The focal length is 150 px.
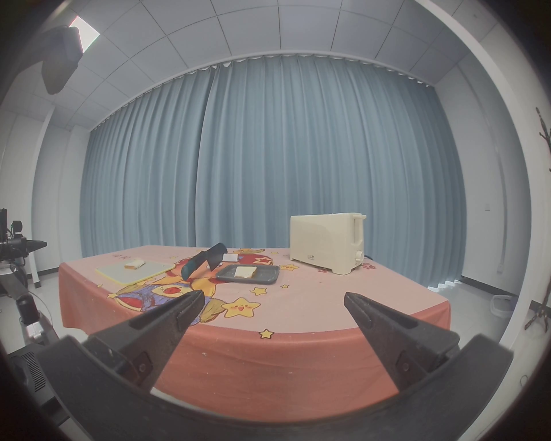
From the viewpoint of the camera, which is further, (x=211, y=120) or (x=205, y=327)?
(x=211, y=120)

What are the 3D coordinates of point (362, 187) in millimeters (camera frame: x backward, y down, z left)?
(-1208, -301, -775)

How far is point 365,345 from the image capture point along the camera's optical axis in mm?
143

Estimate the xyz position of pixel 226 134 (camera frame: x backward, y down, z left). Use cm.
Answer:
(-126.5, -81.9, 45.9)

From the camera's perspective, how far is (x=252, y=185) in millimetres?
1261

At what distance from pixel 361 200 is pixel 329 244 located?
1.05 metres

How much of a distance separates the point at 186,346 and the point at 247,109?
169.9 centimetres

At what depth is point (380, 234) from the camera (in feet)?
3.93

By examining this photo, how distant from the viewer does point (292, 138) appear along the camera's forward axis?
4.048 ft

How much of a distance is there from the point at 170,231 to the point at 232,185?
799 millimetres

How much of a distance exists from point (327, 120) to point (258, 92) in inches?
30.28

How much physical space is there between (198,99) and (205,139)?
0.60 meters

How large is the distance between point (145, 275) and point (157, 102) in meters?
2.32

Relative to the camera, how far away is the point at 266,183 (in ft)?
4.10

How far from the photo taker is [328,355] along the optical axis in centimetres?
14.4

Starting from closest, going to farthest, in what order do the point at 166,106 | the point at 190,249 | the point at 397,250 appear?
1. the point at 190,249
2. the point at 397,250
3. the point at 166,106

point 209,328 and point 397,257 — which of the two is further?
point 397,257

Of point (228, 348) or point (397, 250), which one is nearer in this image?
point (228, 348)

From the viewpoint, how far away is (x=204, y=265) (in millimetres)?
468

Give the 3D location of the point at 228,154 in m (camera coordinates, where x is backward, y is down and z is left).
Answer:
(-1.280, -0.612, 0.436)

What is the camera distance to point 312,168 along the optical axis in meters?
1.22

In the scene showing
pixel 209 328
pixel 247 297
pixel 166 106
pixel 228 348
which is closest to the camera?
pixel 228 348

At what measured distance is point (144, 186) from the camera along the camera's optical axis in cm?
136.3
